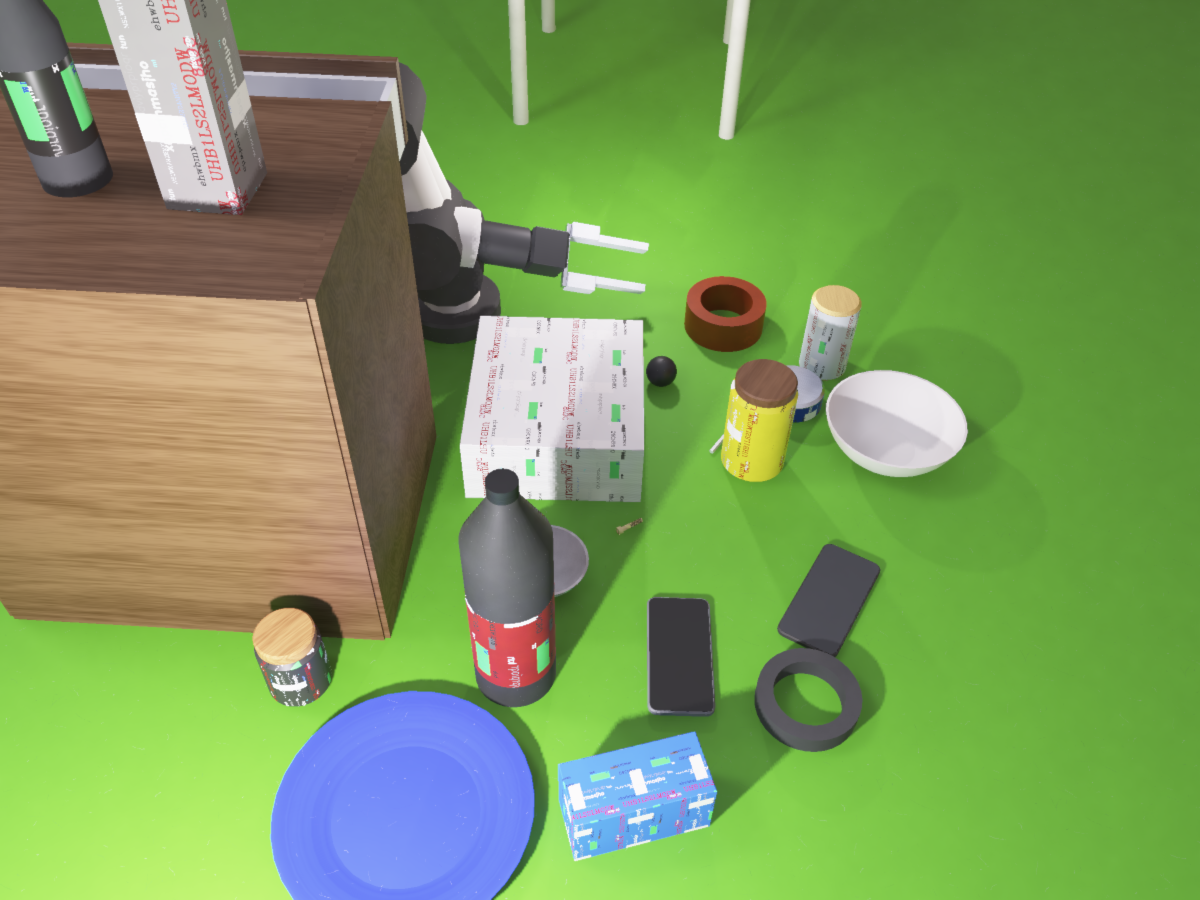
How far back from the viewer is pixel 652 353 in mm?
1513

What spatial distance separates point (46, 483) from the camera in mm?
1007

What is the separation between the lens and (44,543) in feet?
3.531

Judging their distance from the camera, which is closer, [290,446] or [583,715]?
[290,446]

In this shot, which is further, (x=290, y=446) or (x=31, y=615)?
(x=31, y=615)

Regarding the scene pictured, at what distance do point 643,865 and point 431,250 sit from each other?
0.798 meters

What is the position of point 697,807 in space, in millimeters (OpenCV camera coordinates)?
(92, 336, 991)

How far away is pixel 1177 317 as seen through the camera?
1.591m

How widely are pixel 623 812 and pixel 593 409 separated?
507 mm

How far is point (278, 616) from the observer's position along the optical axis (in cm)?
107.8

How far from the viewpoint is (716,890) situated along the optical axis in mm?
989

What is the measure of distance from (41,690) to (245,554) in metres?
0.282

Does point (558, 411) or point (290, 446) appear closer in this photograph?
point (290, 446)

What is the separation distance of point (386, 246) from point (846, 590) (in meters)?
0.641

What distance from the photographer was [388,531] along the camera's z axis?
1.134 metres

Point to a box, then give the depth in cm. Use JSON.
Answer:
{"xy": [635, 795], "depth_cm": 97.1}

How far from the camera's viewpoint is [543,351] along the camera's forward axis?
1.367m

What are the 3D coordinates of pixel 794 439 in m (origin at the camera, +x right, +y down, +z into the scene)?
(0.258, -0.014, 1.399)
